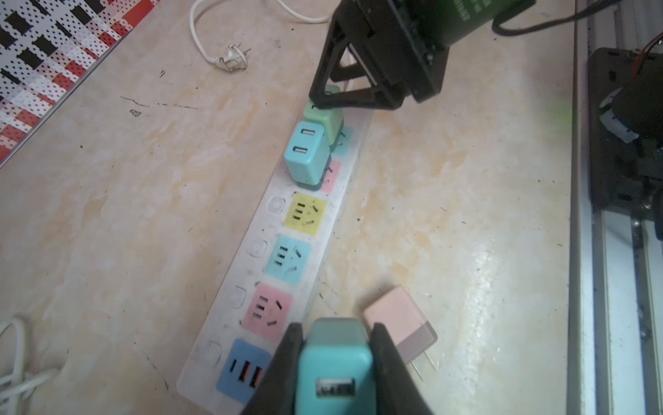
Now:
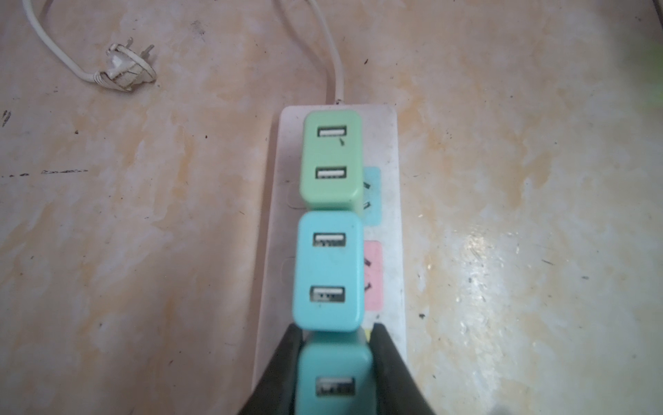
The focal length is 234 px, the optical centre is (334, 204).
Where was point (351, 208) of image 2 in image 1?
[322, 125]
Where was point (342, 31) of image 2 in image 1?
hidden
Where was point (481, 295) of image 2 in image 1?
[396, 217]
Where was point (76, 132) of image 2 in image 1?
[196, 88]
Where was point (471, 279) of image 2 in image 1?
[394, 208]
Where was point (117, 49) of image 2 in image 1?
[232, 47]
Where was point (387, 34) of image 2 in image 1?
hidden
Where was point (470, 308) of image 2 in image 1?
[388, 222]
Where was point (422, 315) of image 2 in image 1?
[358, 219]
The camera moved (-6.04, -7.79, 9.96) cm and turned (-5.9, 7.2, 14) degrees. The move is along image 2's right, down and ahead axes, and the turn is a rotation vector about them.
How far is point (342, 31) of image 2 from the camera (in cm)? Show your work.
Same point in image 1: hidden, so can't triangulate
Depth by eye: about 21.0 cm
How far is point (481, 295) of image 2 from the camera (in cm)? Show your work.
Same point in image 1: (396, 217)
Lens distortion: small
Corrected for the turn = (396, 217) rotated by (5.9, -7.2, -14) degrees = (364, 182)
Shift in x = 364 - 481 = -117 px
Pixels from centre = 364 - 334 = 30 px
Depth = (focal length * move right - pixels from centre * move ahead) / shift = (234 * (-6.04) - 30 * 9.96) / (-117) = (-1413.36 - 298.8) / (-117) = -1712.16 / (-117) = 14.6 cm
